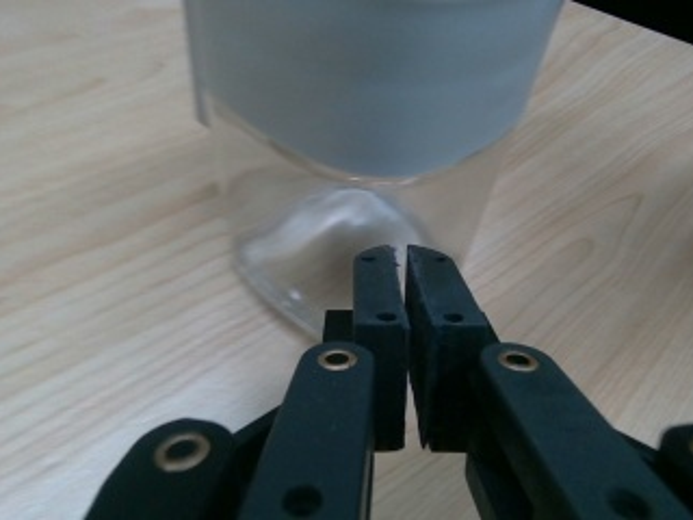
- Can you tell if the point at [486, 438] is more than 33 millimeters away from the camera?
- yes
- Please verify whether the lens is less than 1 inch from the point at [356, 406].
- no
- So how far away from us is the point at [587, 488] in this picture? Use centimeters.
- 4.8 centimeters
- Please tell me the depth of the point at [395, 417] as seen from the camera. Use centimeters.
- 8.4 centimeters
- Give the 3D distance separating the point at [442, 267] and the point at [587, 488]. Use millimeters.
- 59 millimeters
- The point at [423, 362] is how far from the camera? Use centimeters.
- 8.4 centimeters
